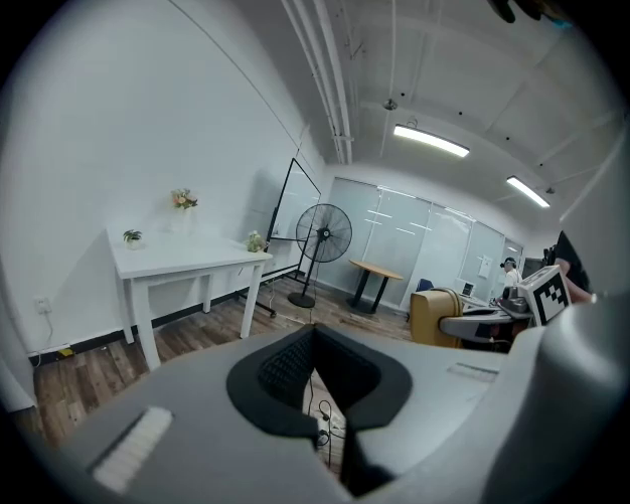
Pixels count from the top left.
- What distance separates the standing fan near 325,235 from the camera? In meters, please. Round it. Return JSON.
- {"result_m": 2.00}
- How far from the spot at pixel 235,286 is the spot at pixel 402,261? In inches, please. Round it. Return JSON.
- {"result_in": 122}
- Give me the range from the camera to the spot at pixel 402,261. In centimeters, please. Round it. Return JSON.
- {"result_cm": 298}
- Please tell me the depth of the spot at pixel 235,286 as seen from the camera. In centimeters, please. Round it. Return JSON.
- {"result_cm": 169}
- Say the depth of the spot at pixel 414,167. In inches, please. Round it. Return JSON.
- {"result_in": 112}
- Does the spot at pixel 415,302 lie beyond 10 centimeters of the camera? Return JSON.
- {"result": true}
